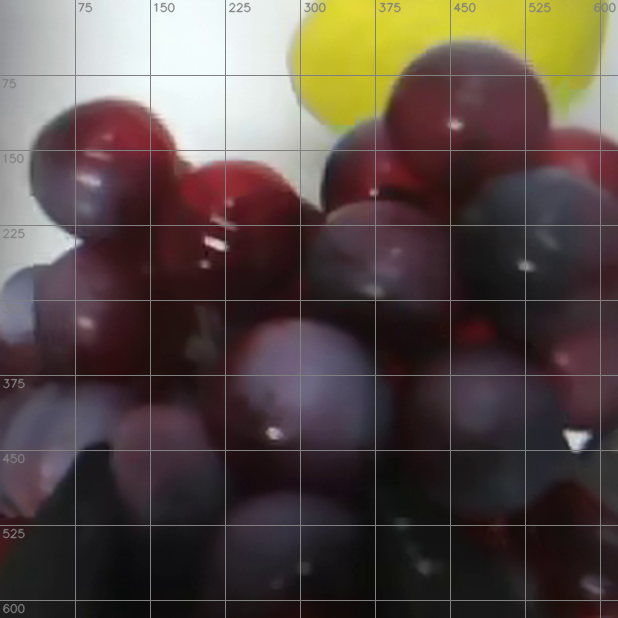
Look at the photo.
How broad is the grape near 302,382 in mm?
about 17 mm
